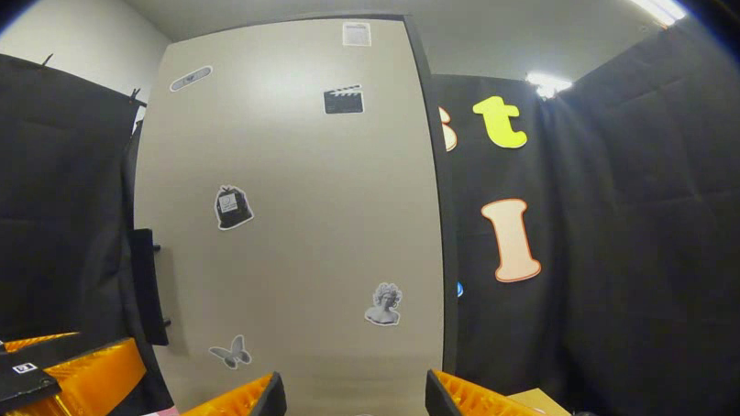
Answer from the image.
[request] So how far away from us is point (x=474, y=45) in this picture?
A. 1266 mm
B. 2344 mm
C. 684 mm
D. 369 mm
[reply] A
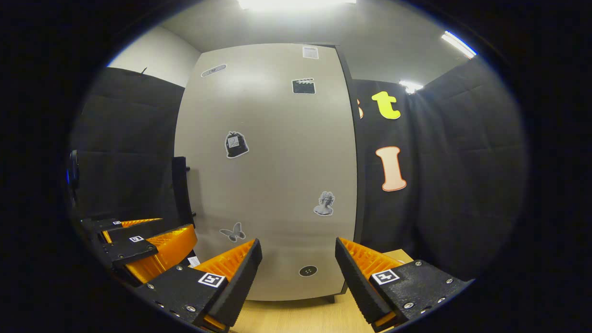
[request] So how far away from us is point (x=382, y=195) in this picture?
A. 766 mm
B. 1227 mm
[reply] A
